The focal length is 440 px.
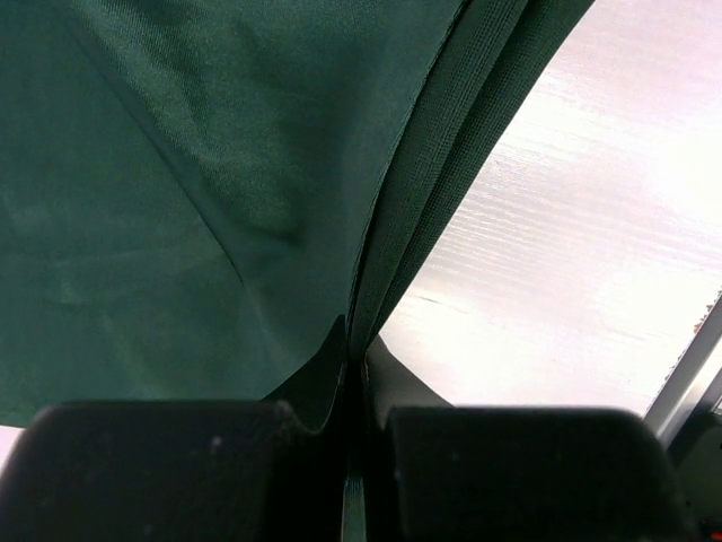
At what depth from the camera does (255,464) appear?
3.1 cm

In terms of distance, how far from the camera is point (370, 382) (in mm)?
90

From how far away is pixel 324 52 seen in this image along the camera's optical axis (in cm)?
15.4

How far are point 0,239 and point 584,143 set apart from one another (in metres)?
0.24

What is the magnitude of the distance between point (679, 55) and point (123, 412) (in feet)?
0.66

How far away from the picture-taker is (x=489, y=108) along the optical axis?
0.10m

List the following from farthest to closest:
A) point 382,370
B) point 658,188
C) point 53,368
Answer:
point 53,368
point 658,188
point 382,370

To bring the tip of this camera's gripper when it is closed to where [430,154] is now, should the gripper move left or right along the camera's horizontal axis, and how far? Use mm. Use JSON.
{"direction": "right", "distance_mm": 18}

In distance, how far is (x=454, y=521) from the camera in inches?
1.15

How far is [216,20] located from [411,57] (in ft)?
0.23

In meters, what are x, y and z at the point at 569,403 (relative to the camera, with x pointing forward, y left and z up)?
(0.213, -0.100, -0.063)

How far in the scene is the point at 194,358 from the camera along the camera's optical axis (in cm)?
20.4

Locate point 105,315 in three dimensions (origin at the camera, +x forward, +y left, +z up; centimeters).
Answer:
(19.7, 11.5, -1.9)

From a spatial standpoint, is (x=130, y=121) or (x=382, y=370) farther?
(x=130, y=121)

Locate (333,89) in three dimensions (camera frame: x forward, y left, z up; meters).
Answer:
(0.158, 0.010, 0.066)

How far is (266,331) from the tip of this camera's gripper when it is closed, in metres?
0.06

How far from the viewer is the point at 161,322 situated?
0.20 meters

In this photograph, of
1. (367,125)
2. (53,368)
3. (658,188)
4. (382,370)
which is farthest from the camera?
(53,368)

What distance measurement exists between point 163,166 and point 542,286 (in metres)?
0.16

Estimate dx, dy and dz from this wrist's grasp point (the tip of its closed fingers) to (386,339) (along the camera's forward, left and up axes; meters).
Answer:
(0.052, -0.014, -0.012)

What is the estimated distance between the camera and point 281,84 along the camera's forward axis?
0.16 m

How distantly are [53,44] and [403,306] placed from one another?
0.17 metres

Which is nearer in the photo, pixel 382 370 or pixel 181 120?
pixel 382 370

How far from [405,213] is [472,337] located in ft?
0.38

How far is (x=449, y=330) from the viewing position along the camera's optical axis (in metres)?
0.20

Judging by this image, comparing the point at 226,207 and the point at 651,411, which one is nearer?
the point at 226,207

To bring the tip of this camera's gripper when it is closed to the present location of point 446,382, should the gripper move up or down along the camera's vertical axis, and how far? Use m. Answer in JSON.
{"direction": "down", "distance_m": 0.033}
